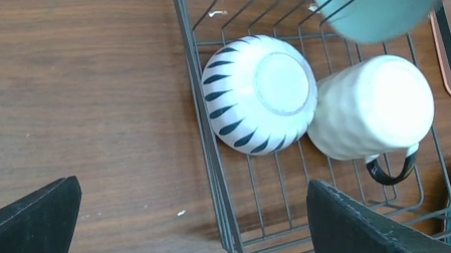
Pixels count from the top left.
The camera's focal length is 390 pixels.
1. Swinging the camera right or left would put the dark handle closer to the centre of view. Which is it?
Right
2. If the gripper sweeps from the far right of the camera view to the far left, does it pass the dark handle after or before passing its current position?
Before
